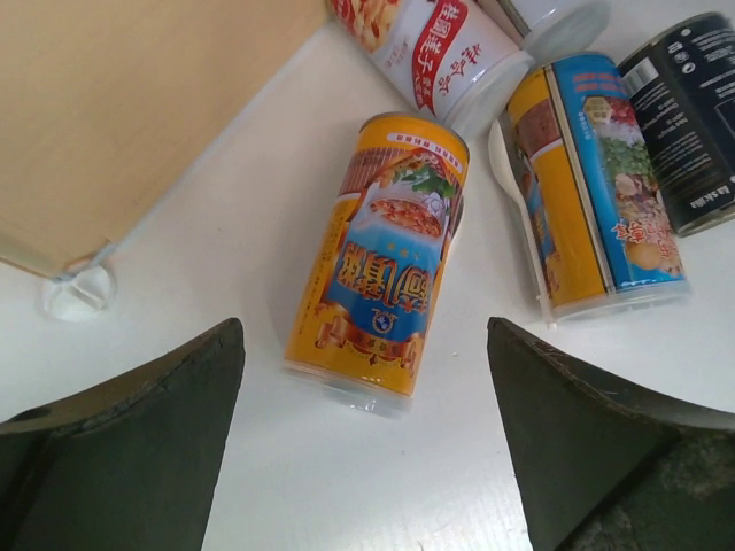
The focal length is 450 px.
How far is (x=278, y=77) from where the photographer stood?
0.291 metres

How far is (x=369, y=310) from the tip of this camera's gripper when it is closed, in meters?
0.046

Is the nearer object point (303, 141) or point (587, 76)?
point (587, 76)

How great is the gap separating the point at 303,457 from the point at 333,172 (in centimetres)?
16.8

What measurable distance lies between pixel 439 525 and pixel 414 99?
242 mm

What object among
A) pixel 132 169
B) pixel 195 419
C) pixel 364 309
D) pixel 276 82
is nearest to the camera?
pixel 195 419

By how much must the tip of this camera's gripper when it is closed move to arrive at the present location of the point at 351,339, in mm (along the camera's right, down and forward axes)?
(-6, 8, 41)

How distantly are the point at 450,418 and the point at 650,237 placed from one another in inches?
5.44

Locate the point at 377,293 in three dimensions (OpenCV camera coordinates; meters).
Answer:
(0.003, 0.007, 0.197)

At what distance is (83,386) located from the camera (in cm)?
23.7

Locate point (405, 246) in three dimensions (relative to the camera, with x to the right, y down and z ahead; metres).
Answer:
(0.016, -0.014, 0.205)

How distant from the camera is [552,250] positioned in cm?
24.1

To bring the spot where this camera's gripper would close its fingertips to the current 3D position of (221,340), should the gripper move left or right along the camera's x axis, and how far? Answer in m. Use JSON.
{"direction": "left", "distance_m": 0.040}

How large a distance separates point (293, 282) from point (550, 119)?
16.9cm

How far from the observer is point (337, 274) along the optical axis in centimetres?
20.3

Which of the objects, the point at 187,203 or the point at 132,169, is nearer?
the point at 132,169

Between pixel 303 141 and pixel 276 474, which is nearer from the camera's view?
pixel 276 474

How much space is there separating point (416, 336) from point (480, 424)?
0.083 metres

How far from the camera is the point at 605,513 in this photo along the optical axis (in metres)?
0.077

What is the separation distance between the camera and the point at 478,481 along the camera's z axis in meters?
0.241

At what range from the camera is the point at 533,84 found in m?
0.251

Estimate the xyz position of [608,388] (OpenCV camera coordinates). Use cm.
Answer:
(4.7, 2.2, 8.7)

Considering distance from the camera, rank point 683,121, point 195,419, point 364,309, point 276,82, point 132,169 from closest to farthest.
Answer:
point 195,419 → point 364,309 → point 132,169 → point 683,121 → point 276,82

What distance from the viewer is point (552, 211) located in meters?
0.240

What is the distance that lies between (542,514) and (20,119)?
207 mm

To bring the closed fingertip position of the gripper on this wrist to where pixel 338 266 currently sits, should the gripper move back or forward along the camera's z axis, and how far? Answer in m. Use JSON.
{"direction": "forward", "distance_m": 0.055}

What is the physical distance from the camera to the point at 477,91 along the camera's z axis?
0.790 feet
